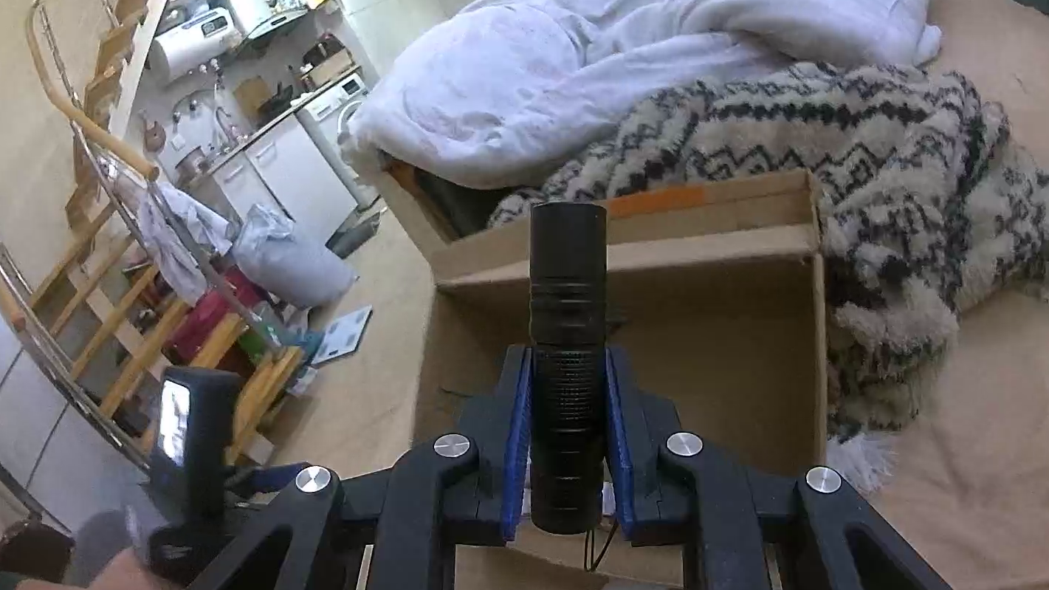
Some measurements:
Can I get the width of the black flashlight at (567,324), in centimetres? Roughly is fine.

I'd put it at 2 cm.

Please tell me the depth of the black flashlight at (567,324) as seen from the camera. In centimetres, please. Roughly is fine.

I'd estimate 11 cm.

